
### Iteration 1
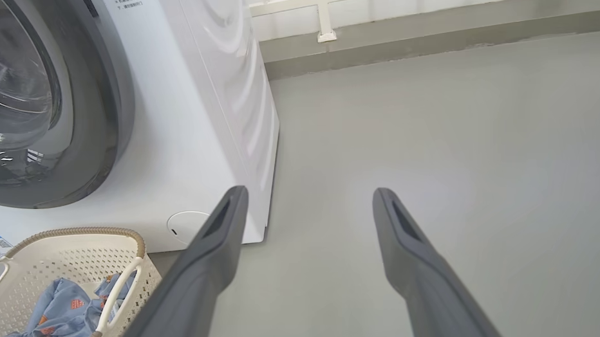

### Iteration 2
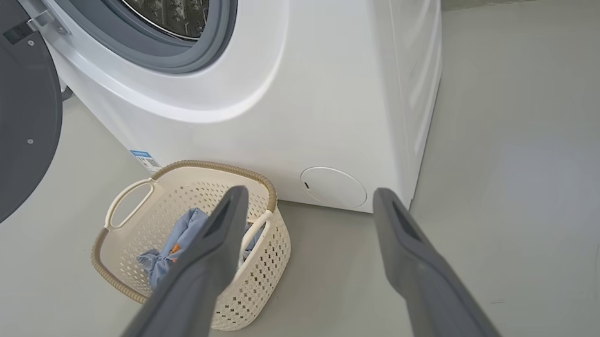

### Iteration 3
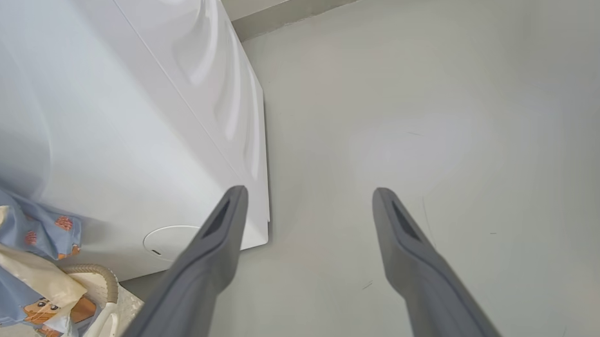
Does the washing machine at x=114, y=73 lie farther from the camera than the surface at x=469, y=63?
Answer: No.
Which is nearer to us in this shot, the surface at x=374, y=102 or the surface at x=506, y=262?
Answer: The surface at x=506, y=262.
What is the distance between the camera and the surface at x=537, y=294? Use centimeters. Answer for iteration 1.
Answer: 46.2 centimeters.
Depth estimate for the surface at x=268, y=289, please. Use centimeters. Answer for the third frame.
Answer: 46.5 centimeters.
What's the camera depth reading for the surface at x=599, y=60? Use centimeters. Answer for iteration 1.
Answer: 86.3 centimeters.
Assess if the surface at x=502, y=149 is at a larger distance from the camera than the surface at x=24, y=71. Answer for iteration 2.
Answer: Yes.
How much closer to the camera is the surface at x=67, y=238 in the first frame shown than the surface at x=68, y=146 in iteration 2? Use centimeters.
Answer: 53.5 centimeters.
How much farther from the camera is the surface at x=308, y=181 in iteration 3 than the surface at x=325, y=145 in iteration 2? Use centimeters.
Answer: 14.1 centimeters.
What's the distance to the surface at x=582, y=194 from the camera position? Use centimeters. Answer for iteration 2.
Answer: 44.1 centimeters.
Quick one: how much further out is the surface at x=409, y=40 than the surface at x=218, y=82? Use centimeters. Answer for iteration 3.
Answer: 26.6 centimeters.
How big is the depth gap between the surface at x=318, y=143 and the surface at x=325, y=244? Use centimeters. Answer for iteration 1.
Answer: 23.5 centimeters.
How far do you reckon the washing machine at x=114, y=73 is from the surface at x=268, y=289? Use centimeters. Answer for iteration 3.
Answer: 34.1 centimeters.
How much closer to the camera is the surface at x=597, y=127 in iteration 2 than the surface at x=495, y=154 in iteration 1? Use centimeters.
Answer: 17.7 centimeters.
